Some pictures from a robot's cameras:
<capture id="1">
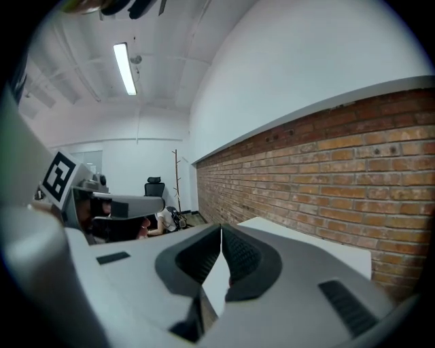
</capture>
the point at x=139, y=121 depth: 2.24m.
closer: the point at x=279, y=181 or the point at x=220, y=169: The point at x=279, y=181.
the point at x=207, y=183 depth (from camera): 1.97m.
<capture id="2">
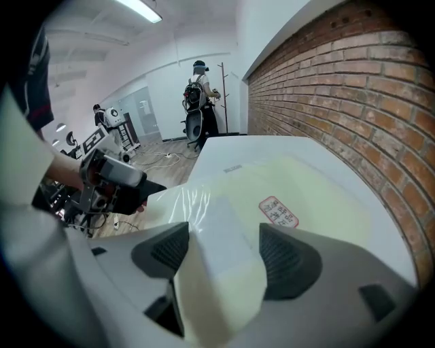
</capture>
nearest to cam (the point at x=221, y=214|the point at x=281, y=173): The point at x=221, y=214.
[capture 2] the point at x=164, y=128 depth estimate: 2.70m.
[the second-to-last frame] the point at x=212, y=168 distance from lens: 1.69m.
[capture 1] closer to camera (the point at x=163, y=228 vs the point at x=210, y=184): The point at x=163, y=228.
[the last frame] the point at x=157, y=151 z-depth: 2.36m.
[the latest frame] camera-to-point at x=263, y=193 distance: 0.16m.
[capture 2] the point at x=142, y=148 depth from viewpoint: 2.74m.
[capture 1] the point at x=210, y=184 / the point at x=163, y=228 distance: 1.04m.
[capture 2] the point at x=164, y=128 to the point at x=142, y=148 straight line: 0.96m.
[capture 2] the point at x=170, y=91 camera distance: 2.12m.
